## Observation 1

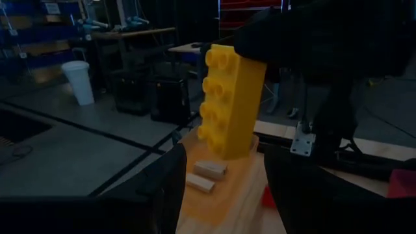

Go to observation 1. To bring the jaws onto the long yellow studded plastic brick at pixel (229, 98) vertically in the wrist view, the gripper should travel 2.7 cm up.
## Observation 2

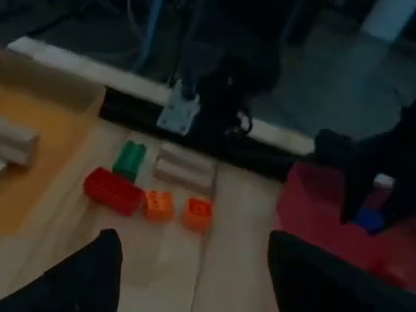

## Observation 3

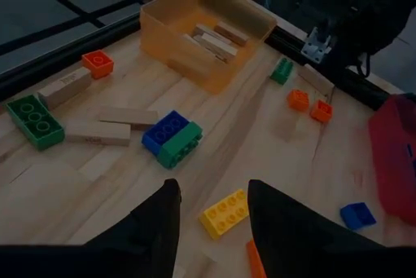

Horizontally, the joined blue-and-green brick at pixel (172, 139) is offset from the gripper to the left.
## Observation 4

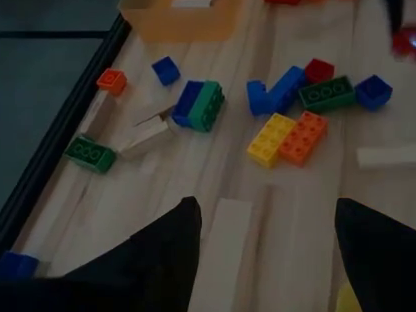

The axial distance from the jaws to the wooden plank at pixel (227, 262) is 18.9 cm.
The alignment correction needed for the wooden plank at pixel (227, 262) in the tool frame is 2.7 cm left and 16.5 cm down.
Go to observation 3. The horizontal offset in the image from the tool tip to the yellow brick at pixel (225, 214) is 2.7 cm right.
